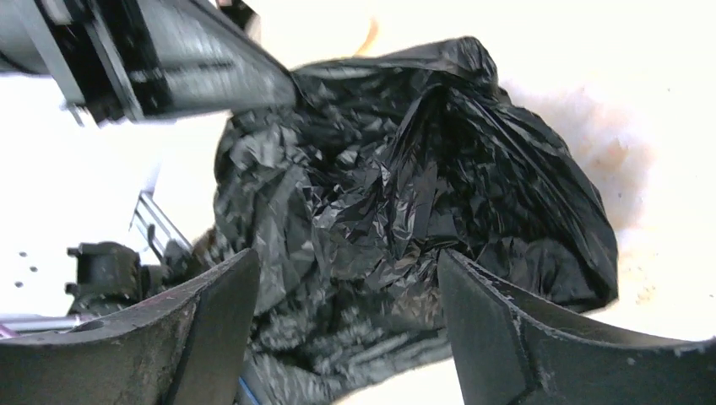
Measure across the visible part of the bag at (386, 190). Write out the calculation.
Actual span ≈ 17.6 cm
Opposite edges: (340, 60), (445, 357)
Span in the image = √((445 - 340)² + (357 - 60)²) = 315 px
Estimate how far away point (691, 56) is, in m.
0.204
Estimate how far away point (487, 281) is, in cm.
10.4
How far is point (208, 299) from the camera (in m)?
0.095
